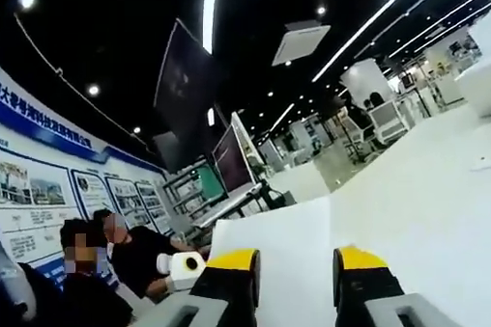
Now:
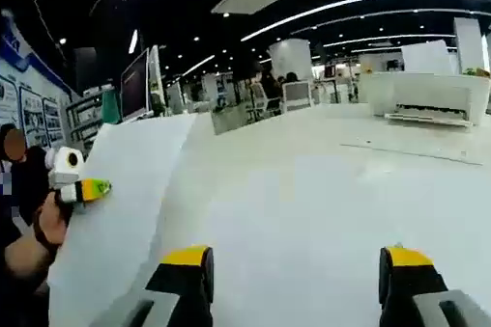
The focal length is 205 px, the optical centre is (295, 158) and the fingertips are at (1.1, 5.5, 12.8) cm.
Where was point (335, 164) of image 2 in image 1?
[477, 203]
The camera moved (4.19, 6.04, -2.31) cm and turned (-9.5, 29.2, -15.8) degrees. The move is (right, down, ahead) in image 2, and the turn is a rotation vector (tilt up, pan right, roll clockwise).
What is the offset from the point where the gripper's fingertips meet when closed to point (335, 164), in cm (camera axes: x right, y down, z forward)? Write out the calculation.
Same point in image 1: (477, 203)
Lens distortion: too large to triangulate
Depth ≈ 32.4 cm
Right of the camera ≈ 6.5 cm
Down from the camera ≈ 1.0 cm
Offset = (right, down, depth) − fingertips = (6.5, 1.0, 32.4) − (1.1, 5.5, 12.8) = (5.4, -4.5, 19.6) cm
If I closed now, would that point be between the fingertips? no
